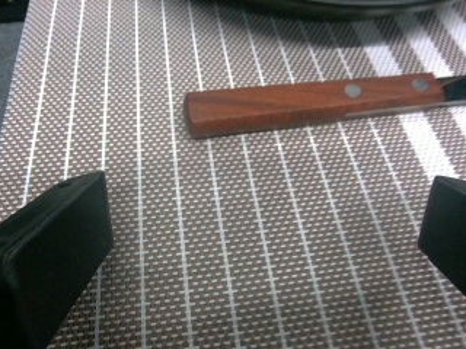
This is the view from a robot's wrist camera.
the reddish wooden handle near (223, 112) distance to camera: 11 centimetres
